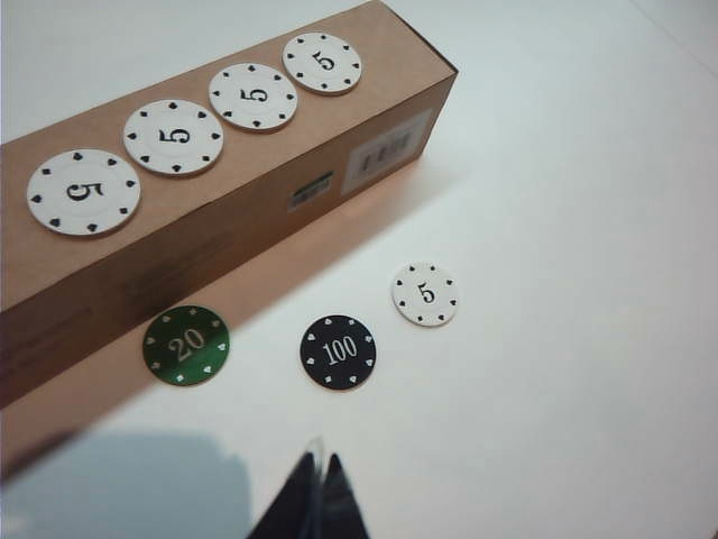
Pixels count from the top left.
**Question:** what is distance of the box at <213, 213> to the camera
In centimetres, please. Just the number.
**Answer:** 21.1

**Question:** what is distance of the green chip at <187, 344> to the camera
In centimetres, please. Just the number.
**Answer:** 24.1

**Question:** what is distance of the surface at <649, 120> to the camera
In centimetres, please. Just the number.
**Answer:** 39.2

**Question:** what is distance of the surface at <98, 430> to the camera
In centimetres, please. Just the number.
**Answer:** 21.8

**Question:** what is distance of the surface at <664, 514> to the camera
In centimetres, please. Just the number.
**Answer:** 25.8

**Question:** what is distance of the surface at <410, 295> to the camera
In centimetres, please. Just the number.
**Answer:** 27.8

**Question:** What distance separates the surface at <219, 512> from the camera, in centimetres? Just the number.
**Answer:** 21.5

